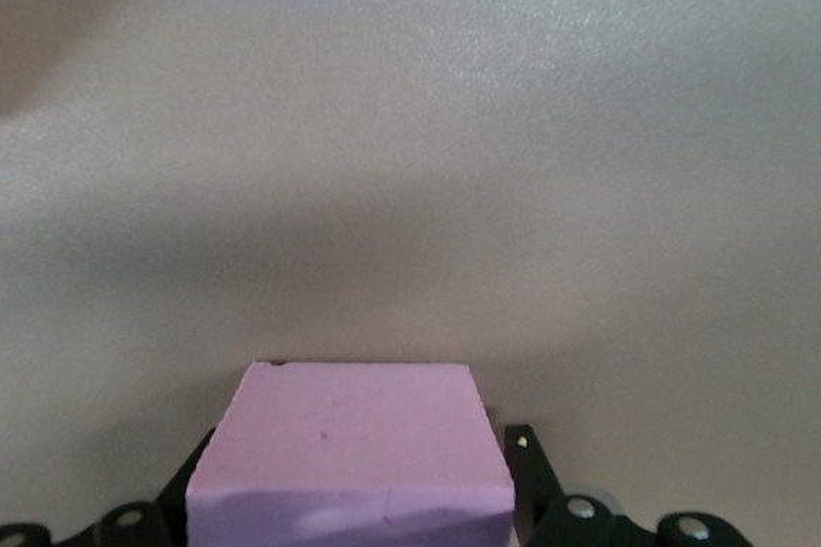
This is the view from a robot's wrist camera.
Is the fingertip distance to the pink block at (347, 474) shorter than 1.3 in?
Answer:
no
